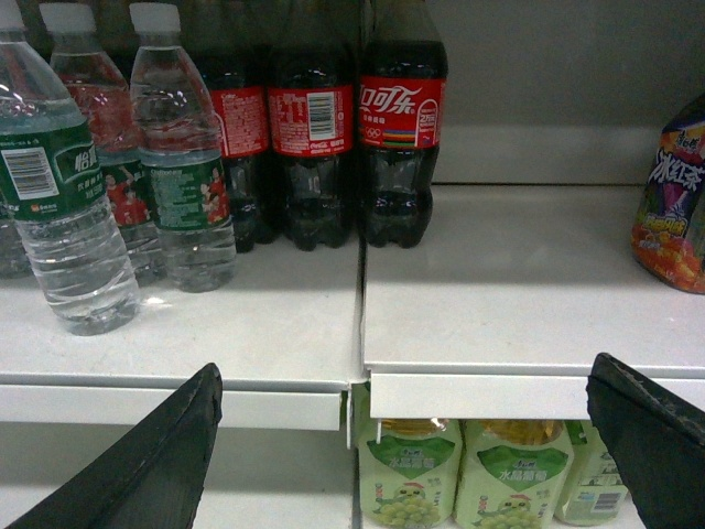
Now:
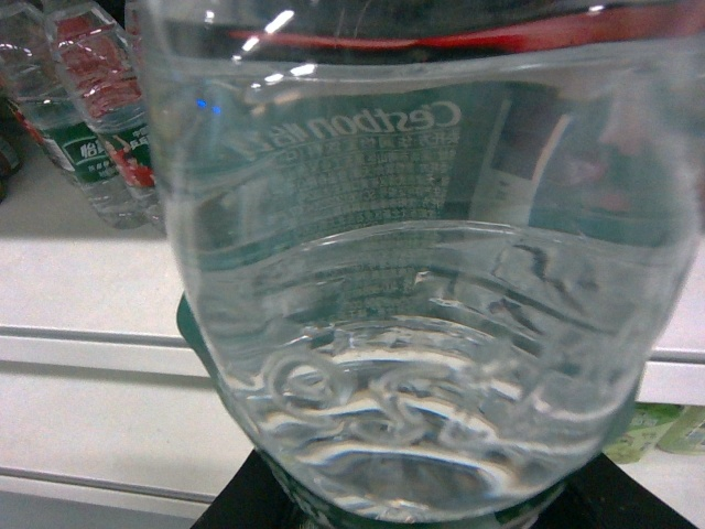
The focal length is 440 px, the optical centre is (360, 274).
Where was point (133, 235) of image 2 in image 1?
[10, 284]
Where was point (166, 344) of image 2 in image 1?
[23, 385]
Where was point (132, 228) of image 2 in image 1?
[11, 278]
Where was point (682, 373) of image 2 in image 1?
[554, 389]
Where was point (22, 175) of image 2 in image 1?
out of view
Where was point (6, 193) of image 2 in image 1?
out of view
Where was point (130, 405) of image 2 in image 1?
out of view
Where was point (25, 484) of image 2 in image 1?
out of view
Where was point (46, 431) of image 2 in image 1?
out of view
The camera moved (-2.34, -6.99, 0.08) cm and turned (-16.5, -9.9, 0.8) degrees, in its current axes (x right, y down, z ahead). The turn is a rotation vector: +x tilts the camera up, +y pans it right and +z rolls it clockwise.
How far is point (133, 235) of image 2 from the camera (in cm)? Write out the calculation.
Same point in image 1: (10, 284)
Lens distortion: small
With the camera's turn undone = (10, 284) rotated by (16.5, 9.9, -0.8) degrees = (111, 164)
Shift in y = 164 − 235 = -71 px
Pixels from centre = 164 − 274 = -110 px
Depth = (focal length × move down − pixels from centre × move ahead) / shift = (440 × (-6.99) − (-110) × 0.08) / (-71) = (-3075.6 − (-8.8)) / (-71) = -3066.8 / (-71) = 43.2 cm
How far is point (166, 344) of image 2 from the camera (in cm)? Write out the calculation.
Same point in image 1: (23, 385)
Lens distortion: small
With the camera's turn undone = (23, 385) rotated by (16.5, 9.9, -0.8) degrees = (138, 255)
Shift in y = 255 − 344 = -89 px
Pixels from centre = 255 − 274 = -19 px
Depth = (focal length × move down − pixels from centre × move ahead) / shift = (440 × (-6.99) − (-19) × 0.08) / (-89) = (-3075.6 − (-1.52)) / (-89) = -3074.08 / (-89) = 34.5 cm
